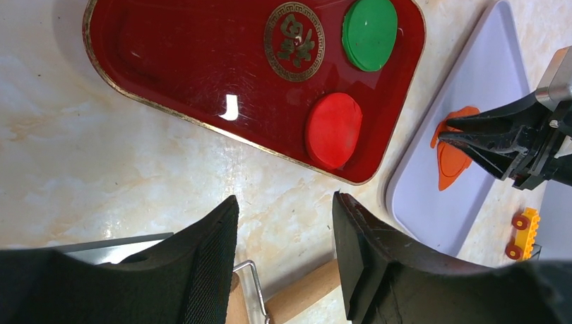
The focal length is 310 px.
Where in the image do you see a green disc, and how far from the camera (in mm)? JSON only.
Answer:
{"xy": [369, 31], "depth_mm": 253}

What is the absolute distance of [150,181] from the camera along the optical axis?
7.38 inches

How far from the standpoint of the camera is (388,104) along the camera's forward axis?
0.28 metres

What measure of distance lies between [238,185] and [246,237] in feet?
0.15

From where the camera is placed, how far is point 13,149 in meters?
0.15

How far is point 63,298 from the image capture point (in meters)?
0.03

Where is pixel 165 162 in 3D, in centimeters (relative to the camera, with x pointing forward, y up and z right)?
(19.1, 0.0, -7.5)

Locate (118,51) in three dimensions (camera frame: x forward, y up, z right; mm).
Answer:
(163, 59, -89)

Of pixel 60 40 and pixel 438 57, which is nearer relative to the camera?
pixel 60 40

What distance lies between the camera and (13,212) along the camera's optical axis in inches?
6.04

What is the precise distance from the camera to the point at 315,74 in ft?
0.78

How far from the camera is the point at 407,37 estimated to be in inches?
11.02

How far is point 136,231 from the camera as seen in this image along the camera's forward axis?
0.19 metres

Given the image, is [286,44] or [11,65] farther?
[286,44]

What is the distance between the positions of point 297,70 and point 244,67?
44mm

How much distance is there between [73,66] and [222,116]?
0.08 metres

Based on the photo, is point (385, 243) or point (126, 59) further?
point (126, 59)

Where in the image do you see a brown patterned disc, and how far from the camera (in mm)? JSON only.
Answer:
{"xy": [294, 40], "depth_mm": 222}

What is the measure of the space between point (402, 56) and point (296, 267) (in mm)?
219
